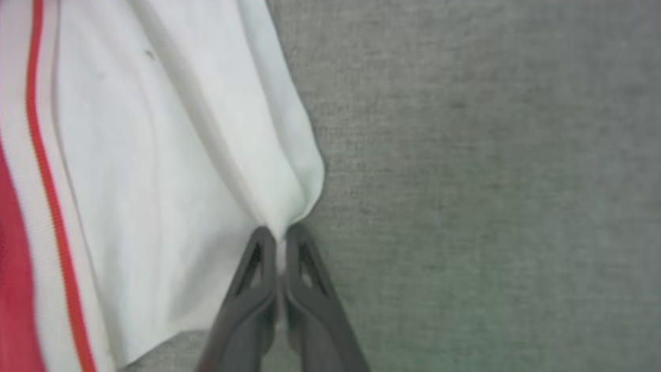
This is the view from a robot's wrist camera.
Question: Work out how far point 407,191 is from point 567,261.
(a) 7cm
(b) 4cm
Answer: b

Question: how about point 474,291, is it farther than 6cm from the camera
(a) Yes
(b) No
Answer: a

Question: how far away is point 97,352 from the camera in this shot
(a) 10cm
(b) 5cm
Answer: a

